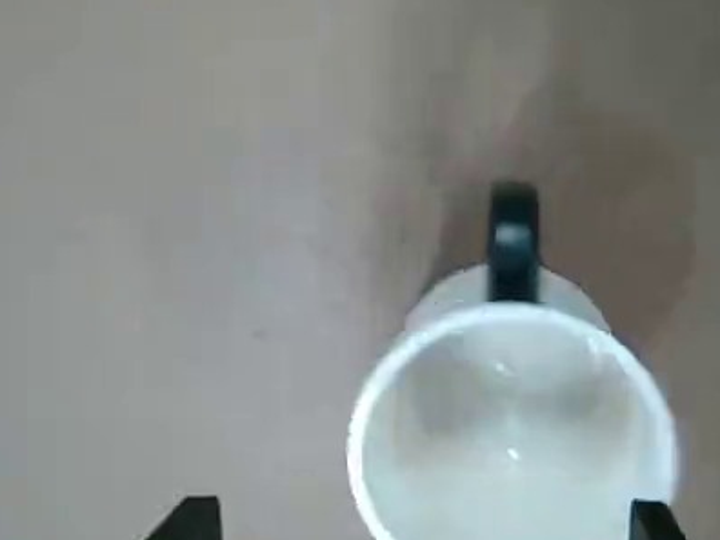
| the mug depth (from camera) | 290 millimetres |
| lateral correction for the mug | 24 millimetres right |
